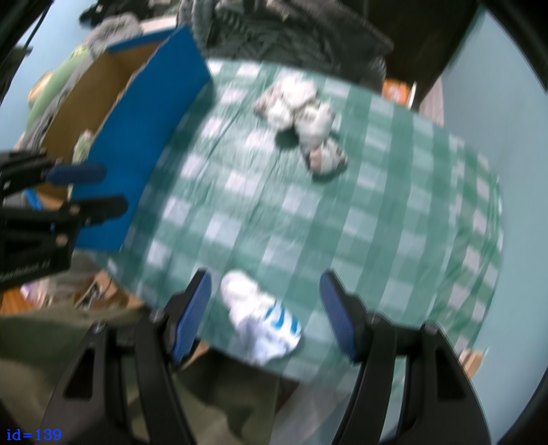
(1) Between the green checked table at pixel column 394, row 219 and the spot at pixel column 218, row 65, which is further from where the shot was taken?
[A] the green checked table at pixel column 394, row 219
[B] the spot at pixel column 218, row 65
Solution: [B] the spot at pixel column 218, row 65
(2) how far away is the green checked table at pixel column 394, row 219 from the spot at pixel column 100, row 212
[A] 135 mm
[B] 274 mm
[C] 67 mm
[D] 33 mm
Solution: [B] 274 mm
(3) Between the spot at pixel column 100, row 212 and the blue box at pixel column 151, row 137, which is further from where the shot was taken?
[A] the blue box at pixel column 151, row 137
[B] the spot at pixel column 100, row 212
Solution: [A] the blue box at pixel column 151, row 137
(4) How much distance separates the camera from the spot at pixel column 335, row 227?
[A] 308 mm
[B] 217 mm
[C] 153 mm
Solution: [B] 217 mm
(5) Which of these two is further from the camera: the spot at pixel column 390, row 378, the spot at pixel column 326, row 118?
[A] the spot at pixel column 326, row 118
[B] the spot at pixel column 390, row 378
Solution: [A] the spot at pixel column 326, row 118
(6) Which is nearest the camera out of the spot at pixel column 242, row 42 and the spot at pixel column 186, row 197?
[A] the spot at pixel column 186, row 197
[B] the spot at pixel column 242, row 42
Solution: [A] the spot at pixel column 186, row 197
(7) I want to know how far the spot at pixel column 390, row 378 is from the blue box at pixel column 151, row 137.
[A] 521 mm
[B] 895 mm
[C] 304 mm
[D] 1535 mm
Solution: [C] 304 mm
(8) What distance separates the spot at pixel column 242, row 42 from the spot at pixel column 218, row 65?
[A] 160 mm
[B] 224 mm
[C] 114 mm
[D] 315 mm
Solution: [B] 224 mm
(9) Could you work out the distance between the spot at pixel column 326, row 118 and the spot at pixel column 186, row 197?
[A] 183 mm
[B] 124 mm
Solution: [A] 183 mm
